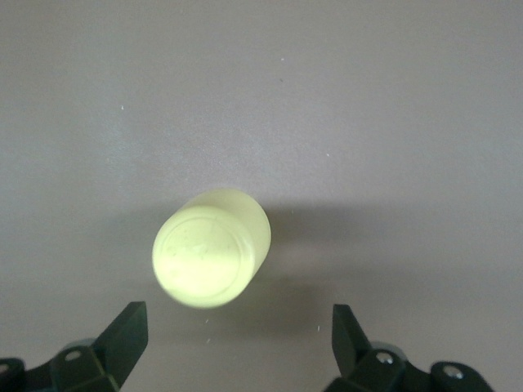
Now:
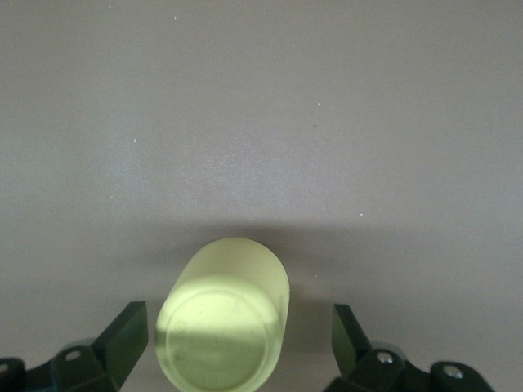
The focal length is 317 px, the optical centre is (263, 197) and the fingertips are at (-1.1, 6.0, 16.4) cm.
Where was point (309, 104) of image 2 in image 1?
[273, 60]
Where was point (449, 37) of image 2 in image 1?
out of view
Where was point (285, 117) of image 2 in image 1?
[253, 74]
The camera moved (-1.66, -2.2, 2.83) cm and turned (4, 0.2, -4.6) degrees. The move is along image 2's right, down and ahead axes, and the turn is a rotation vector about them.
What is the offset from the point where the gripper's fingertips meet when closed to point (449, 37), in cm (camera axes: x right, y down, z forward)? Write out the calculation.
Match in image 1: out of view, so can't triangulate
Estimated depth: about 22.3 cm
Right of the camera: about 13.3 cm
Down from the camera: about -11.4 cm
Offset = (right, down, depth) - fingertips = (13.3, -11.4, 22.3) - (-1.1, 6.0, 16.4) = (14.4, -17.4, 5.9) cm
Between the fingers? no
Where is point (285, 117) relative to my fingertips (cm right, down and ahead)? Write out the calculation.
Match in image 1: (253, 74)
Lens distortion: small
Without the rotation = (253, 74) rotated by (-4, -0.2, 4.6) degrees = (261, 98)
Shift in x = 261 - 285 = -24 px
Pixels from centre = 261 - 263 = -2 px
Depth = (focal length * move right - pixels from centre * move ahead) / shift = (317 * (-1.66) - (-2) * 2.83) / (-24) = (-526.22 - (-5.66)) / (-24) = -520.56 / (-24) = 21.7 cm
Right of the camera = (x - centre x) * depth / focal length = (285 - 263) * 21.7 / 317 = 1.5 cm
Down from the camera = (y - centre y) * depth / focal length = (117 - 197) * 21.7 / 317 = -5.5 cm
Offset = (right, down, depth) - fingertips = (1.5, -5.5, 21.7) - (-1.1, 6.0, 16.4) = (2.6, -11.5, 5.3) cm
Between the fingers? no
